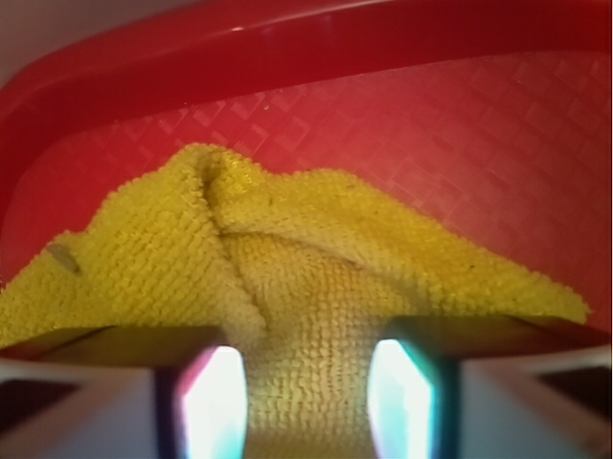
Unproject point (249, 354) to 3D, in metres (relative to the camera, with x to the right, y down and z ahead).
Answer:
(-0.010, 0.028, 0.072)

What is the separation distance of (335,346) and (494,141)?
0.063 meters

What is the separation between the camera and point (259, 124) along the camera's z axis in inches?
3.43

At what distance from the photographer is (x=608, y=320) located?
2.69 inches

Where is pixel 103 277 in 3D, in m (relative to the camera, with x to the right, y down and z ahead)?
(-0.042, 0.010, 0.068)

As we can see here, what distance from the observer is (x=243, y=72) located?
8.4cm

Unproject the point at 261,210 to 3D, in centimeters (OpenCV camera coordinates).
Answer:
(-0.7, -0.5, 7.3)

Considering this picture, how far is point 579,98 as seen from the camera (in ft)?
0.237

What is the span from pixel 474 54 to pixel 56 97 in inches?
4.70

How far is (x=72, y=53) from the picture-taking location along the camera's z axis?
85mm

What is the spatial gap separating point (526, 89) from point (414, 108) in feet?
0.095

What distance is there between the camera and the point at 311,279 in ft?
0.240

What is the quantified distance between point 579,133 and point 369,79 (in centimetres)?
5.5

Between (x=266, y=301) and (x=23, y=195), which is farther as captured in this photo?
(x=23, y=195)

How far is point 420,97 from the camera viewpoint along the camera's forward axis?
0.080 m

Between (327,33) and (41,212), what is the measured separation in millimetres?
103

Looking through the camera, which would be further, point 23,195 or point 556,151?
point 23,195

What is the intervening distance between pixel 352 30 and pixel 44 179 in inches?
4.15

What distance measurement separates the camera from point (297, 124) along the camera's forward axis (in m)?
0.085

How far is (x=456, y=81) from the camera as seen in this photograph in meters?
0.078
